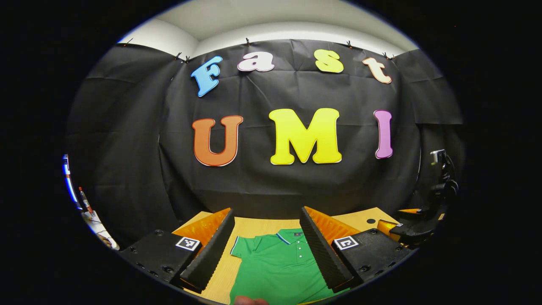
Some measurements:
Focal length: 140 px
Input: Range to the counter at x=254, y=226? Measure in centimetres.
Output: ~55.0 centimeters.
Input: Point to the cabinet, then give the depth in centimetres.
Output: I don't see a cabinet.
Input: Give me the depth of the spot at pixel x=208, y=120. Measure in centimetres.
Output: ~66.0 centimeters.
